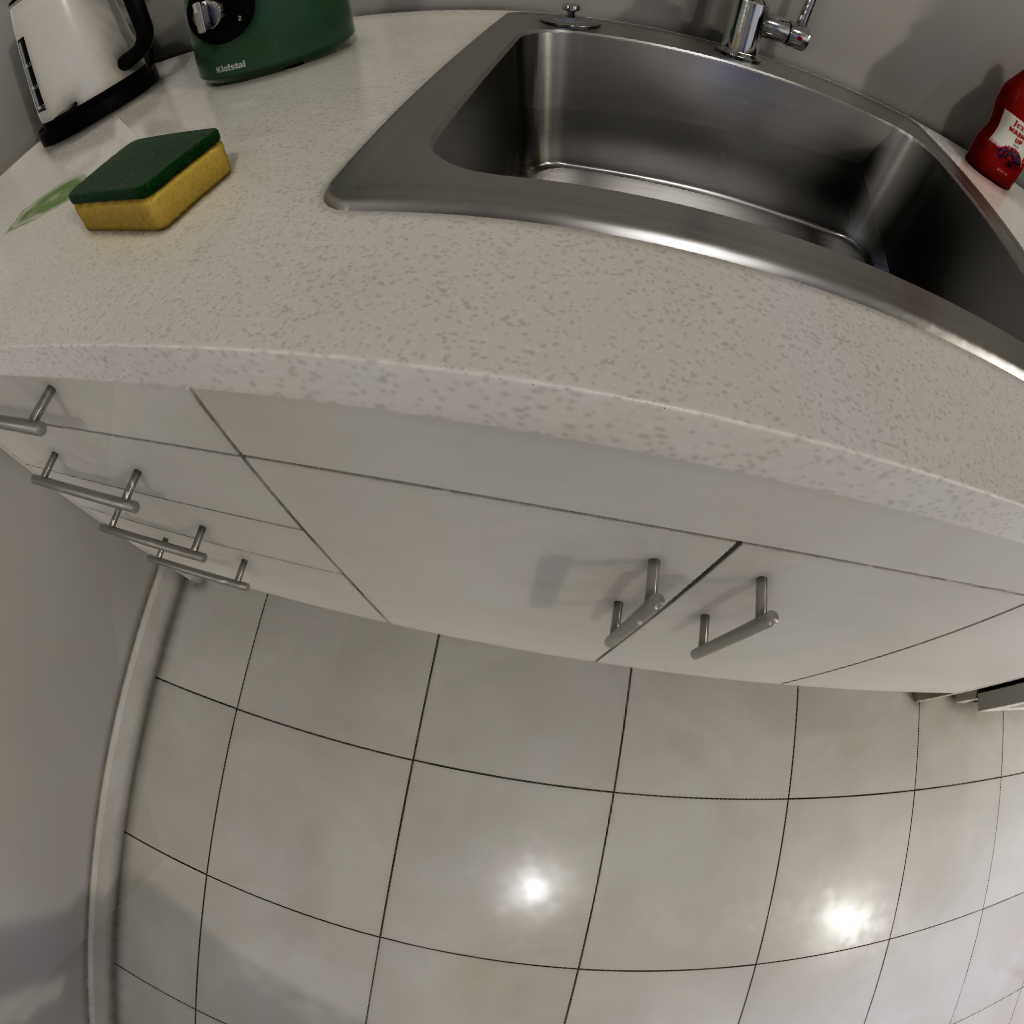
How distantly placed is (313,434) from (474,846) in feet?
2.90

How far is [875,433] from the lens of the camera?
0.16m

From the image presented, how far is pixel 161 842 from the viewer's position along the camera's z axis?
2.586 feet

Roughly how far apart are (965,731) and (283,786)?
66.11 inches

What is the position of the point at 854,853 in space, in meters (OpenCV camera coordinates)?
(0.783, 0.780, 0.806)

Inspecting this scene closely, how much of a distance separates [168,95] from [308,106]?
0.924ft

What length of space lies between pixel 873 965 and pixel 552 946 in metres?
0.84

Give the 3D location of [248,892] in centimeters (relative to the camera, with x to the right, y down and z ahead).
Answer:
(-55.1, 79.6, 76.8)

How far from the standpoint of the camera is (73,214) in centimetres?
22.9

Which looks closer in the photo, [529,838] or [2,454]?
[2,454]

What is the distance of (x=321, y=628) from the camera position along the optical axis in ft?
3.34

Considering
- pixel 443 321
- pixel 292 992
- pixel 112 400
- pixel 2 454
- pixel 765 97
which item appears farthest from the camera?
pixel 292 992

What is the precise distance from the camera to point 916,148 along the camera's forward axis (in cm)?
34.3

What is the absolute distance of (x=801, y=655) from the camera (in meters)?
0.60

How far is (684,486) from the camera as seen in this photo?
27.6 centimetres

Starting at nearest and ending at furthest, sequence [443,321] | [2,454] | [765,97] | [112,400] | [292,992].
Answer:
[443,321], [112,400], [765,97], [2,454], [292,992]

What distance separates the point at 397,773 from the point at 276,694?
304 millimetres

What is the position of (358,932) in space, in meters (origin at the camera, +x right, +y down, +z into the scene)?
(-0.307, 0.840, 0.753)

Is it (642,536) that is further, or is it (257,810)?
(257,810)

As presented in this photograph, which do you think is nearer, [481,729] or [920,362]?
[920,362]

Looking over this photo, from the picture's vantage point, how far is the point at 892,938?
69.1 centimetres

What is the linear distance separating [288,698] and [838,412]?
1073 mm

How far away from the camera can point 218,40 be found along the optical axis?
0.27 m
